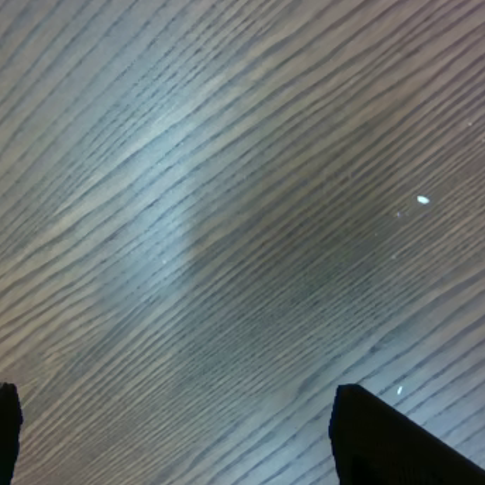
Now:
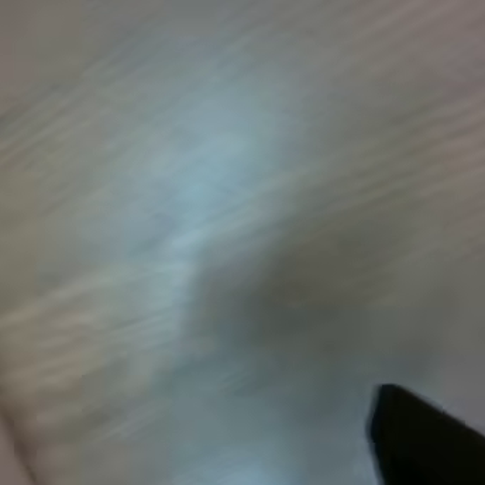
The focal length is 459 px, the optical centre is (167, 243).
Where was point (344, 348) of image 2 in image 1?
[236, 292]
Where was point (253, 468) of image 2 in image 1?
[181, 427]
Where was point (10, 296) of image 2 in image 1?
out of view
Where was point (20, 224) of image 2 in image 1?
out of view
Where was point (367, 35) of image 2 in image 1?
out of view
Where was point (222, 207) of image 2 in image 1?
[82, 182]
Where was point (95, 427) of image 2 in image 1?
[23, 426]
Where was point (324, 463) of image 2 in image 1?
[246, 405]
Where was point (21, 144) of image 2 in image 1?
out of view
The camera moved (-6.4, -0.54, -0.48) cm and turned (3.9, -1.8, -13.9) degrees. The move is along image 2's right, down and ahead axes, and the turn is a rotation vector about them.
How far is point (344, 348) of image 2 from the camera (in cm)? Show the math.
Match in image 1: (236, 292)
Lens distortion: small
Corrected for the turn = (236, 292) rotated by (-3.9, 1.8, 13.9) degrees = (234, 341)
Disparity in x = 234 − 344 = -110 px
Pixels from centre = 234 − 167 = 67 px
Depth = (focal length × move right − pixels from centre × move ahead) ÷ disparity = (459 × (-6.4) − 67 × (-0.48)) ÷ (-110) = (-2937.6 − (-32.16)) ÷ (-110) = -2905.44 ÷ (-110) = 26.4 cm
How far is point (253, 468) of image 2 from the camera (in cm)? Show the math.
Match in image 1: (181, 427)
Lens distortion: small
Corrected for the turn = (181, 427) rotated by (-3.9, 1.8, 13.9) degrees = (146, 464)
Disparity in x = 146 − 253 = -107 px
Pixels from centre = 146 − 167 = -21 px
Depth = (focal length × move right − pixels from centre × move ahead) ÷ disparity = (459 × (-6.4) − (-21) × (-0.48)) ÷ (-107) = (-2937.6 − 10.08) ÷ (-107) = -2947.68 ÷ (-107) = 27.5 cm
